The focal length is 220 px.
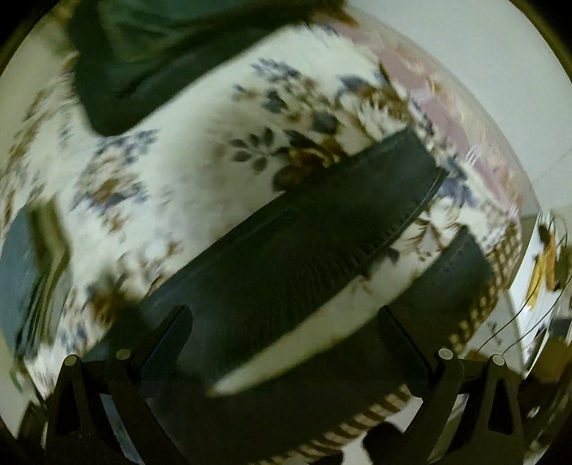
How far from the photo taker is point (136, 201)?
0.118 meters

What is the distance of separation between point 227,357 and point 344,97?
0.184 meters

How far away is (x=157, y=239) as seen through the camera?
11.7cm

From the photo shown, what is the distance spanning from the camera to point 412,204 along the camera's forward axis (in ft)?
0.391

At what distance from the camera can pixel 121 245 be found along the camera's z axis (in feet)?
0.385

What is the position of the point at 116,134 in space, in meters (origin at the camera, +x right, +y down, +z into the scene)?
(-0.135, -0.085, 0.120)

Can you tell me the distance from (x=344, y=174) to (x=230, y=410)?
171 millimetres

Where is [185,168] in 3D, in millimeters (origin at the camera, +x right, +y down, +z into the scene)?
(-61, -45, 119)

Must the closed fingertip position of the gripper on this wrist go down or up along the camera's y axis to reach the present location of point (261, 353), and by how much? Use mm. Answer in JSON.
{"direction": "down", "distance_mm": 30}

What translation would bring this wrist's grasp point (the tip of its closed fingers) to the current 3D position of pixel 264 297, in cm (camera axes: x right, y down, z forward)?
(-1.3, -0.5, -1.1)

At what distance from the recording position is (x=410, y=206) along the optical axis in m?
0.119

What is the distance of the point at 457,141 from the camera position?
11.8 cm

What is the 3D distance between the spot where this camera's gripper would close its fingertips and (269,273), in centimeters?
2.3

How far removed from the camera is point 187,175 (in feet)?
0.390

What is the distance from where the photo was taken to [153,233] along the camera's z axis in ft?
0.386

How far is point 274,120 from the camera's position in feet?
0.394

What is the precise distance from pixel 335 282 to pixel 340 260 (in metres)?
0.012

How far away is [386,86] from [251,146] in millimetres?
112

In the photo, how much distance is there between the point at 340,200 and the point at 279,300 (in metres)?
0.066

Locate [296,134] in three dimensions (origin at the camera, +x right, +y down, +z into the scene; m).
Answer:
(0.007, -0.064, 0.120)

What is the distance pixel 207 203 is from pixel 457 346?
197 millimetres

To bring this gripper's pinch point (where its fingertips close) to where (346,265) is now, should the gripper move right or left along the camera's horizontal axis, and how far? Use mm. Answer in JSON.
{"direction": "right", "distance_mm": 33}
